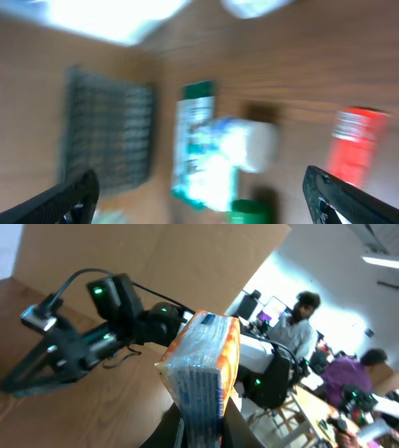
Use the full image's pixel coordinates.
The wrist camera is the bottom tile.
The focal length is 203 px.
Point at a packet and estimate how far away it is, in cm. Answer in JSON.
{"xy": [205, 364], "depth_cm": 6.8}
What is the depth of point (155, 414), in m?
0.714
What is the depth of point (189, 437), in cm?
8.1
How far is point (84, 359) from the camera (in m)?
0.286
